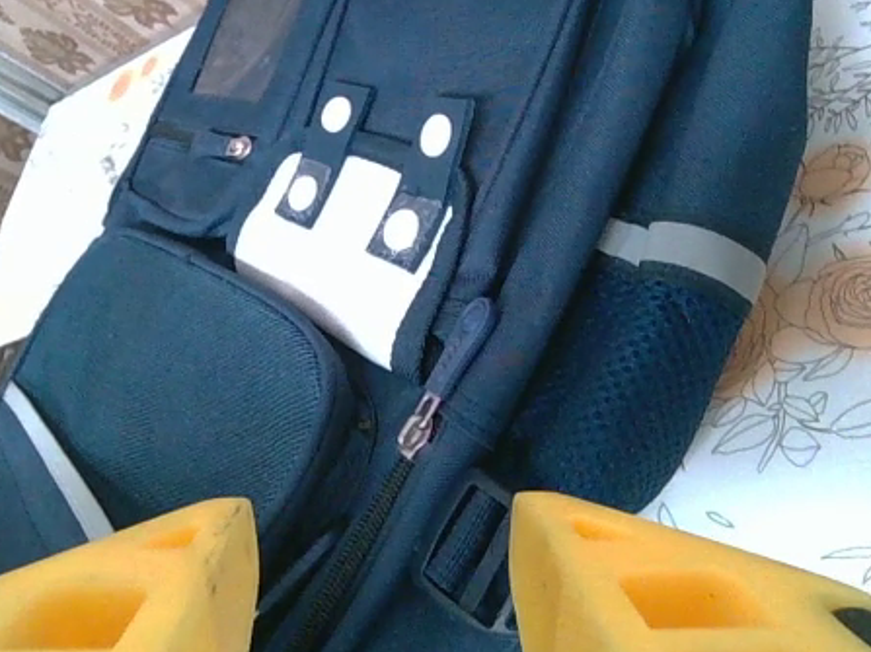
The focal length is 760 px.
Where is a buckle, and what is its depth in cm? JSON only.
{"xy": [460, 571], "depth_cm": 19.3}
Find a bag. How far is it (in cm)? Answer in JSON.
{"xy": [427, 261], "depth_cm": 23.3}
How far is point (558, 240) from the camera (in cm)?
20.5
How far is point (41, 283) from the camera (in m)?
0.569
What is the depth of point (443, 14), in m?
0.269
